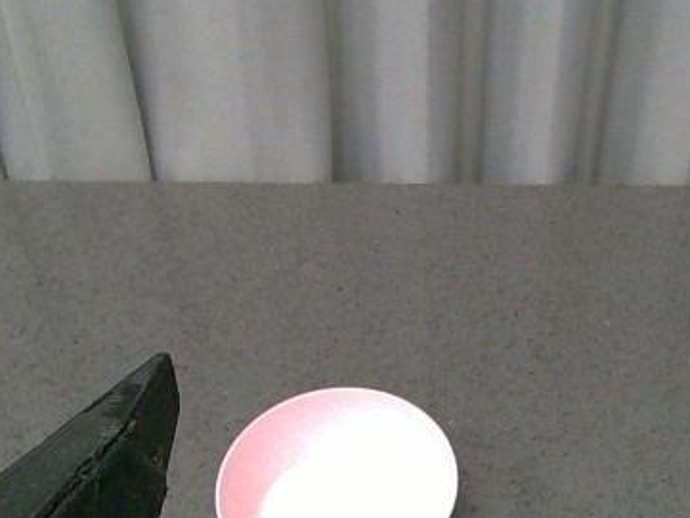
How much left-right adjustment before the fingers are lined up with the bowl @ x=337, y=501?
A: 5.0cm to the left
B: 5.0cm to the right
A
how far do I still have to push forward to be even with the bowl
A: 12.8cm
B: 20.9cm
B
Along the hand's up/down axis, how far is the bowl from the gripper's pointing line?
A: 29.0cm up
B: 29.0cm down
B
